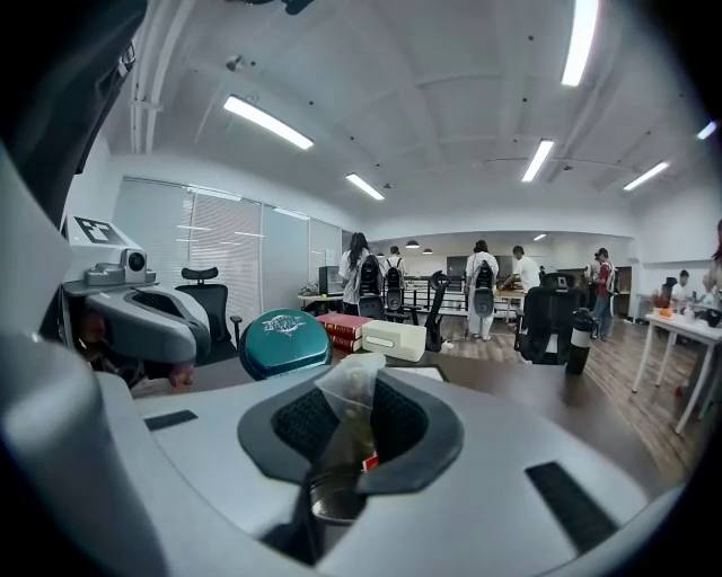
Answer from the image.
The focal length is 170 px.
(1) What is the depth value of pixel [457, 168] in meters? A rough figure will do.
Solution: 3.3 meters
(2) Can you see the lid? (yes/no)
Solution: Yes
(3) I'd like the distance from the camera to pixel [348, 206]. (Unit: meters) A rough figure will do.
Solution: 4.8 meters
